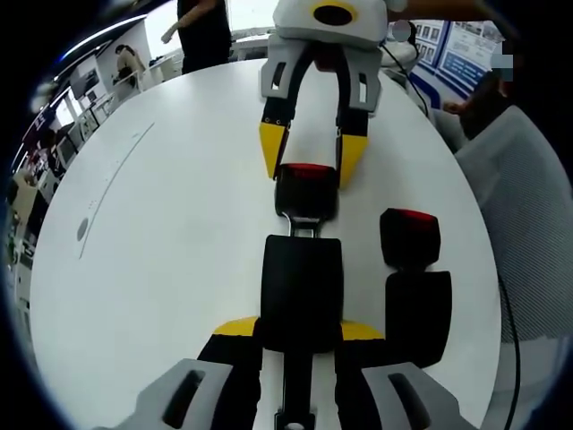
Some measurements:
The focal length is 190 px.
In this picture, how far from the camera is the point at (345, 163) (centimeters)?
Around 14.9 cm
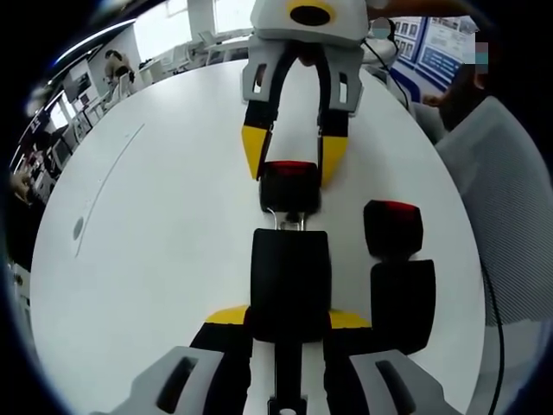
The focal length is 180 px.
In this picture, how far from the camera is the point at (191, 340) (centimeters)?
Around 11.4 cm
